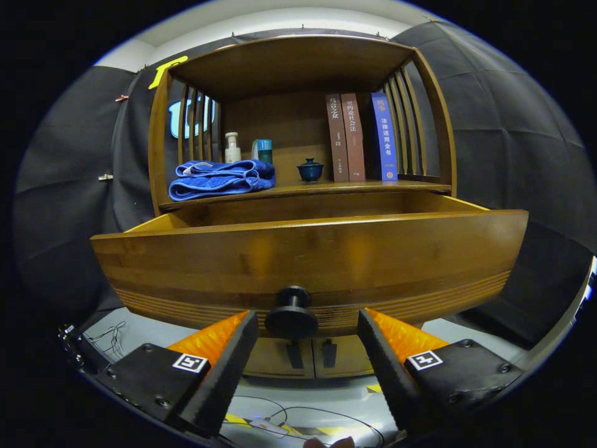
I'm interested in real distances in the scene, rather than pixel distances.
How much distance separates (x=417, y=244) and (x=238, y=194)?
27.0 cm

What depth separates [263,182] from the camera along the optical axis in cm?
35.5

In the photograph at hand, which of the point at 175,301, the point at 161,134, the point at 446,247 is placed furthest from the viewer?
the point at 161,134

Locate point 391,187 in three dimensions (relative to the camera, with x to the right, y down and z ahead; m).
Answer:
(0.142, -0.066, 0.287)

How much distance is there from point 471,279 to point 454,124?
3.052 feet

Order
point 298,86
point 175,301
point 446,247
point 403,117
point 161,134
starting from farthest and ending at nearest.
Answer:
point 298,86 > point 403,117 > point 161,134 > point 175,301 > point 446,247

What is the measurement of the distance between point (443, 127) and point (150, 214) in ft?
4.599

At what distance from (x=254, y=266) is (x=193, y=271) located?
6.1 centimetres

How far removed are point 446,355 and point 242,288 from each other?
158mm

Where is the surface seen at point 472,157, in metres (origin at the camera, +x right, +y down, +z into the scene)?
(0.738, -0.345, 0.583)

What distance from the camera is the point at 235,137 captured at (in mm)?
497

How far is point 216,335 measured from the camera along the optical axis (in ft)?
0.325

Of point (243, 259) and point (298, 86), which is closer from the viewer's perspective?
point (243, 259)

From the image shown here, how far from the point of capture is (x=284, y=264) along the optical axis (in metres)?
0.153

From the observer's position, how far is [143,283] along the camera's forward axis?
17.4cm

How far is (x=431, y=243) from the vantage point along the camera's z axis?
142 millimetres

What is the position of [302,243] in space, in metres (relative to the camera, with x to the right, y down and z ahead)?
(0.003, 0.016, 0.147)

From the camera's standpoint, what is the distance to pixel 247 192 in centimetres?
31.5

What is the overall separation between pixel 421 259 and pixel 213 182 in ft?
1.054

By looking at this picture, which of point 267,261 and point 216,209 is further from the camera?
point 216,209

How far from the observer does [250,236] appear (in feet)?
0.485

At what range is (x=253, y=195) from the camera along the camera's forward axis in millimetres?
301
